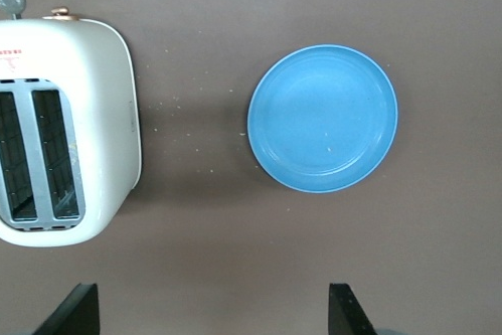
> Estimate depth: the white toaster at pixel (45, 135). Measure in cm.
37.5
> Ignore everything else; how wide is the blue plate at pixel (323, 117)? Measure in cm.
20.0
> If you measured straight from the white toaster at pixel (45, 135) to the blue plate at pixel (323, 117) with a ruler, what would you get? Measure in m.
0.339
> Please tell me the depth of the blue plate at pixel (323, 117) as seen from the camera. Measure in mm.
529
